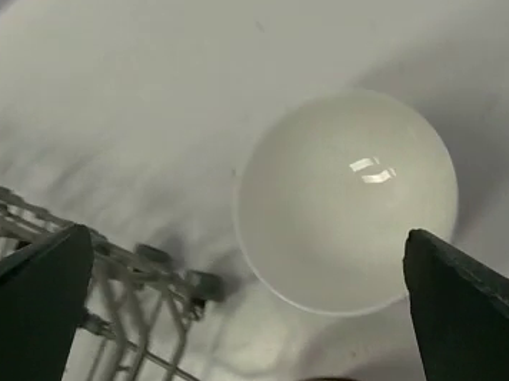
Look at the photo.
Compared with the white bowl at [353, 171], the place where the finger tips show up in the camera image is lower.
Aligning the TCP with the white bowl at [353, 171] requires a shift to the right.
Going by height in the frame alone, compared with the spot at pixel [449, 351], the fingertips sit higher.
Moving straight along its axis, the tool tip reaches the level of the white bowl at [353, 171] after 12.7 centimetres.
